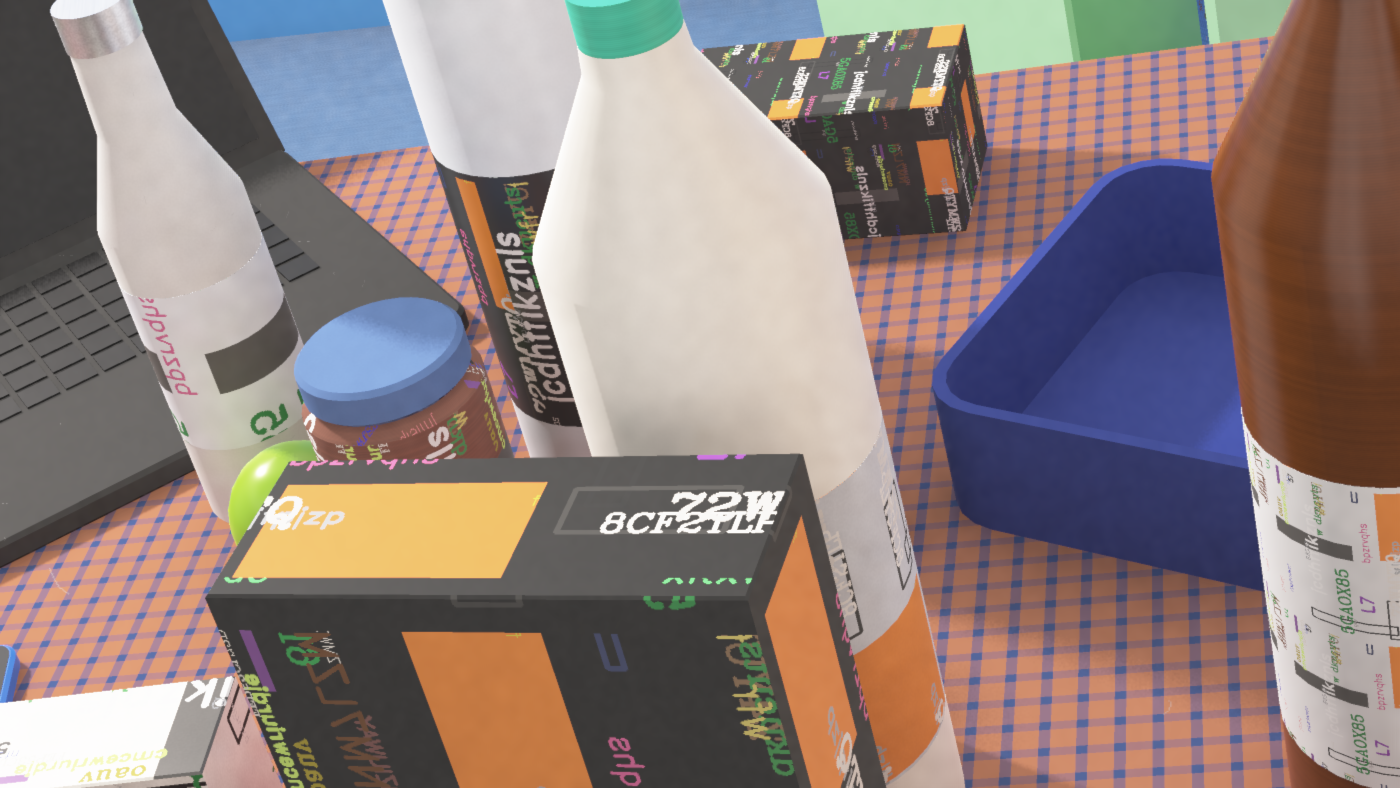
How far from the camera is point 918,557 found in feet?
3.210

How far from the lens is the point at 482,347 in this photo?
1.167m

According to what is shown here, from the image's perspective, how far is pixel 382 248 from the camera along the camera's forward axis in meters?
1.235

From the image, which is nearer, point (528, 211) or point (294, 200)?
point (528, 211)

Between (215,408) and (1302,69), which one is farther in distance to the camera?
(215,408)

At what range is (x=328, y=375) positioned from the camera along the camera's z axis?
939 millimetres

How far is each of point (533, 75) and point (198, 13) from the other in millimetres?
453

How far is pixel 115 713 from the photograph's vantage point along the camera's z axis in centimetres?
88.6

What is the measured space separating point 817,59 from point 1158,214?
0.186 metres

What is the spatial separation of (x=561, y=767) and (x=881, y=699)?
137 mm

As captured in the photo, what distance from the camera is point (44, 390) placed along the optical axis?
119.5 cm

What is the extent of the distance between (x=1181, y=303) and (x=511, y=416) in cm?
28.4

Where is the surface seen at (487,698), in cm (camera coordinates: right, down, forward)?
(-5.7, 8.1, 70.0)

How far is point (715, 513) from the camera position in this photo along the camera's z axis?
684 millimetres

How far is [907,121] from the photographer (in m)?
1.128

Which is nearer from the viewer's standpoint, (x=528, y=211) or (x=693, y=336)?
(x=693, y=336)

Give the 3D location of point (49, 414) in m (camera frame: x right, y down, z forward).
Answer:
(-0.292, 0.009, 1.179)
